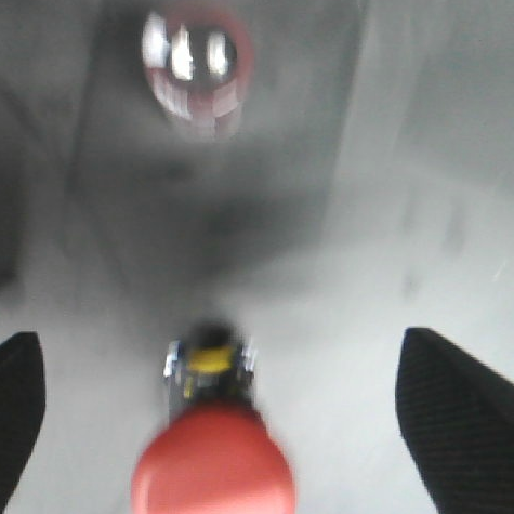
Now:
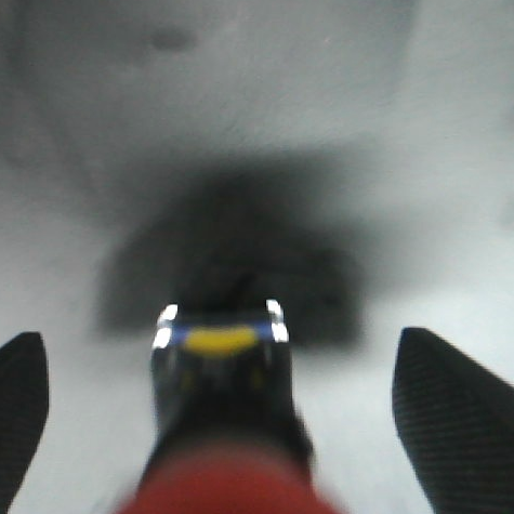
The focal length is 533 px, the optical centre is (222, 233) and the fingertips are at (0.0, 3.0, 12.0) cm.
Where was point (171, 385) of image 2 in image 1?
[178, 395]
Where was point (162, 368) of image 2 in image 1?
[171, 383]
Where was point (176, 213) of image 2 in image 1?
[179, 283]
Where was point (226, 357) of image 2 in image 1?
[213, 376]
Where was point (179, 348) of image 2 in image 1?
[182, 369]
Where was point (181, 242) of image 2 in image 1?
[182, 302]
